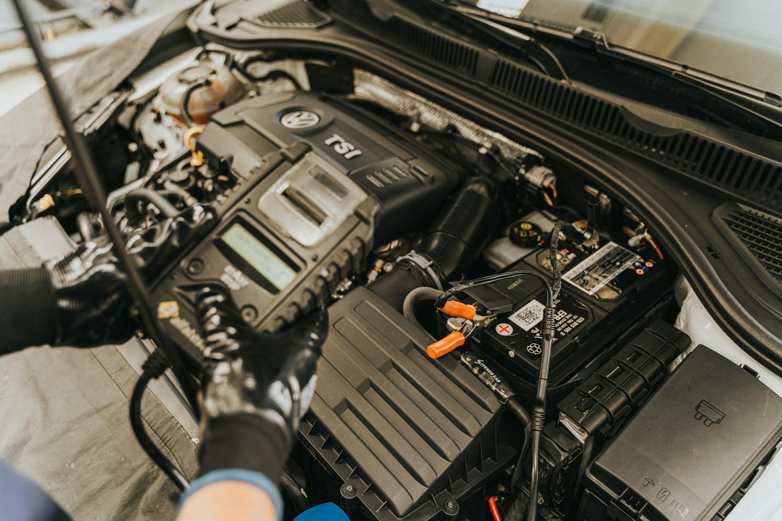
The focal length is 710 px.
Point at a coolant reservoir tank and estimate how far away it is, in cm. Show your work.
Position in the image: (203, 94)
Endpoints: (160, 101), (241, 82)
Apparent size = sqrt((241 - 160)**2 + (101 - 82)**2) = 83 px
Real size ~ 15.8 cm
Depth = focal length * real size / apparent size = 710 * 15.8 / 83 = 135.2 cm
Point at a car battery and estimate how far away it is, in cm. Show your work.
Position in the image: (579, 311)
Endpoints: (476, 342), (668, 273)
Apparent size = sqrt((668 - 476)**2 + (342 - 273)**2) = 204 px
Real size ~ 28.4 cm
Depth = focal length * real size / apparent size = 710 * 28.4 / 204 = 98.8 cm
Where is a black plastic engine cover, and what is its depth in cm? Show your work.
Position in the image: (341, 147)
Endpoints: (219, 112), (451, 190)
Apparent size = sqrt((451 - 219)**2 + (190 - 112)**2) = 245 px
Real size ~ 40.5 cm
Depth = focal length * real size / apparent size = 710 * 40.5 / 245 = 117.4 cm
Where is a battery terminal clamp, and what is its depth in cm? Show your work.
Position in the image: (462, 330)
Endpoints: (430, 357), (475, 306)
Apparent size = sqrt((475 - 430)**2 + (357 - 306)**2) = 68 px
Real size ~ 8.8 cm
Depth = focal length * real size / apparent size = 710 * 8.8 / 68 = 91.9 cm
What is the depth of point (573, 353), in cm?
94.5
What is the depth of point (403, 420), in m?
0.864
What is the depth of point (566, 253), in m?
1.066
